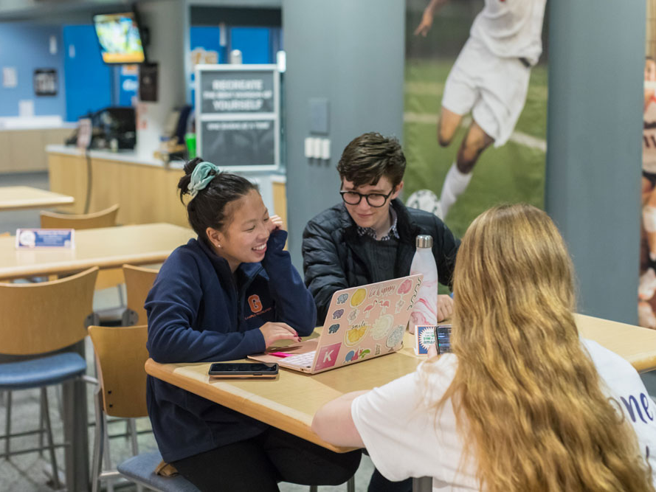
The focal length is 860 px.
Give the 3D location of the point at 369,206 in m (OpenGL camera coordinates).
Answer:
(0.12, 0.12, -2.55)

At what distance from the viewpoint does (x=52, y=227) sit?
15.5 ft

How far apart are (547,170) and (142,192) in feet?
17.0

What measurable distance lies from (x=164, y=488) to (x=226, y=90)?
189 inches

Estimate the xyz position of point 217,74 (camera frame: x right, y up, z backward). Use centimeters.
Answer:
(-84, 130, -648)

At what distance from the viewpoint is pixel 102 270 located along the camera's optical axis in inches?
156

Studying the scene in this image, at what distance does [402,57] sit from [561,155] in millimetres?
1284

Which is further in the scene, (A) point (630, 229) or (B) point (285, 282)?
(A) point (630, 229)

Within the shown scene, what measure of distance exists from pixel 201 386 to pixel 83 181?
803cm

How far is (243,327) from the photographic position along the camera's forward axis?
2.29 meters

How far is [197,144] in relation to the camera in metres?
6.52

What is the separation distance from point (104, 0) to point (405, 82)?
6322mm

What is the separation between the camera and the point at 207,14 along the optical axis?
11.9m

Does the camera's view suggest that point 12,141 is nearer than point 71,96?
Yes

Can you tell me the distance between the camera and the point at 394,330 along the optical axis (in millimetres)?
2051

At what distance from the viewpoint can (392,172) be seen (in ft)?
8.37

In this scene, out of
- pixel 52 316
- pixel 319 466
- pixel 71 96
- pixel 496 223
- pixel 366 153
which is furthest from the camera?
pixel 71 96

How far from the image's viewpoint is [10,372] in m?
3.09

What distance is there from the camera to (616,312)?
3.81 metres

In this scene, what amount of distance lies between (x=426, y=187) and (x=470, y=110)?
0.53m

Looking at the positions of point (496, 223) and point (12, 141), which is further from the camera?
point (12, 141)

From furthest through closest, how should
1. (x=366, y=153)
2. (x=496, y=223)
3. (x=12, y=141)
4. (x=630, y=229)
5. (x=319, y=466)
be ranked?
(x=12, y=141) → (x=630, y=229) → (x=366, y=153) → (x=319, y=466) → (x=496, y=223)

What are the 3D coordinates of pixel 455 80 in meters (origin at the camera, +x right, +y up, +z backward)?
(0.65, 0.84, -4.33)
